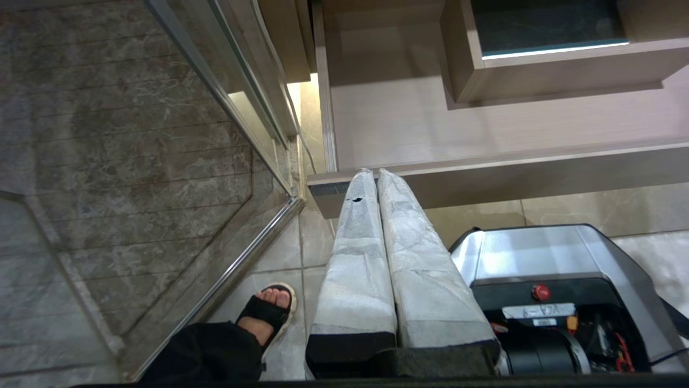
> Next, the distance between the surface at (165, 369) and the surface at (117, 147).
48.4 cm
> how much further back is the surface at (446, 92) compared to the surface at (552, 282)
9.0 cm
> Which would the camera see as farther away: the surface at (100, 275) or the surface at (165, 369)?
The surface at (100, 275)
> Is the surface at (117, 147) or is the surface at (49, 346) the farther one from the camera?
The surface at (117, 147)
